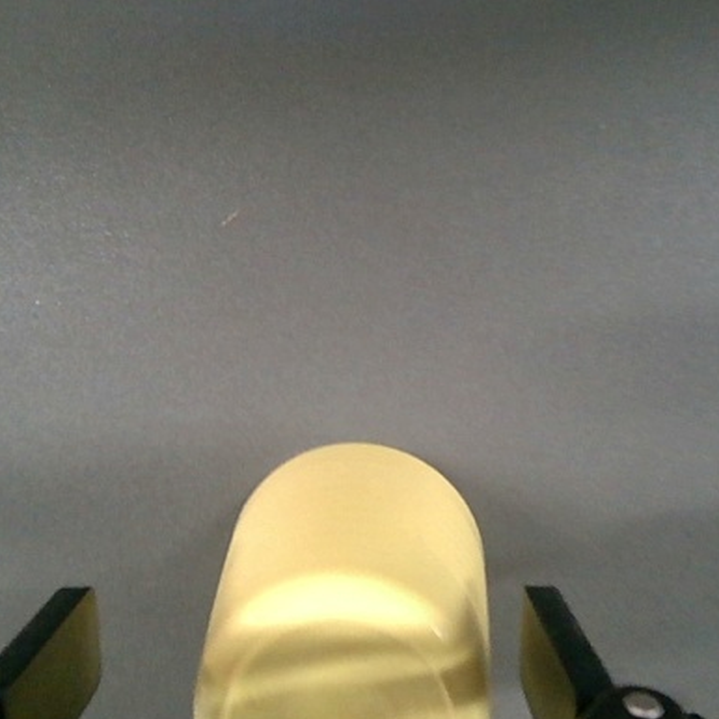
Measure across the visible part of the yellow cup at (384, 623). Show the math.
Real size ≈ 5.7 cm
Opposite edges: (211, 623), (487, 623)
Apparent size = 487 - 211 = 276 px
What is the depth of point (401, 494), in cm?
18.3
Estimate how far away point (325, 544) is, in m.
0.153
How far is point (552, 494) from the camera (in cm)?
21.5
